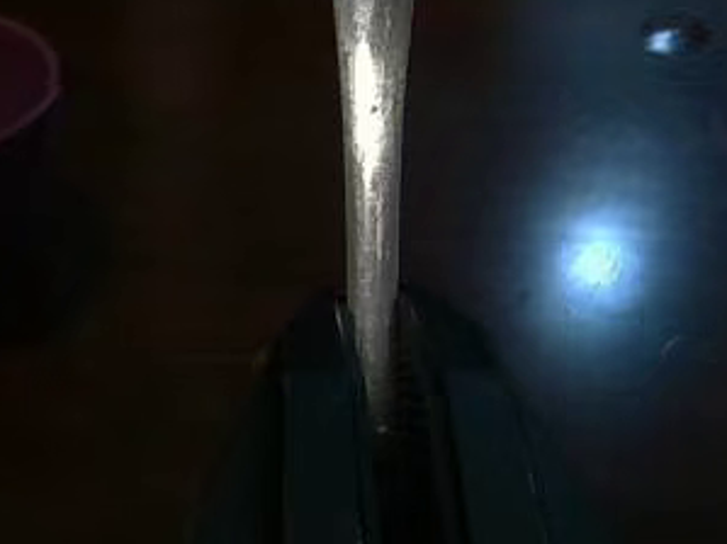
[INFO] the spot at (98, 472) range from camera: 26 centimeters.
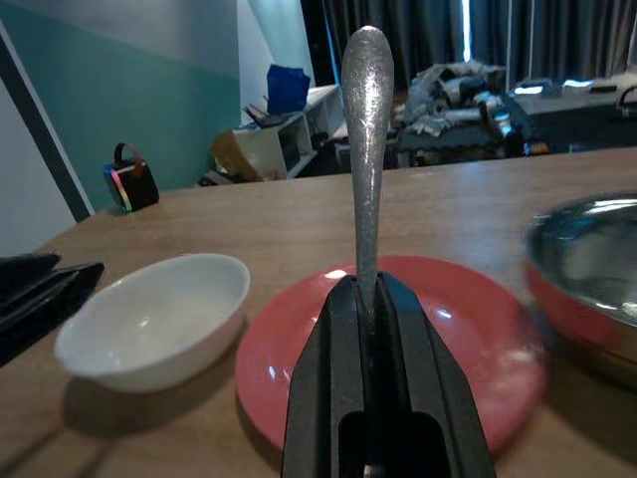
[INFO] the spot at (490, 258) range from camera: 38 centimeters.
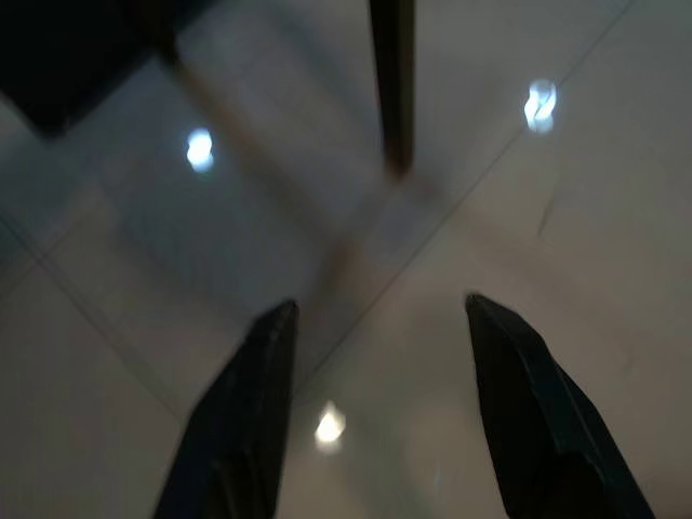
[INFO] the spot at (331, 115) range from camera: 87 centimeters.
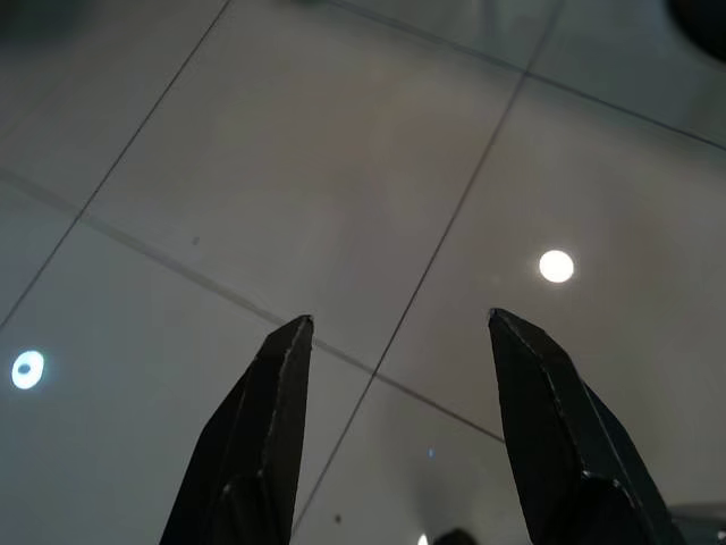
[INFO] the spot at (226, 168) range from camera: 84 centimeters.
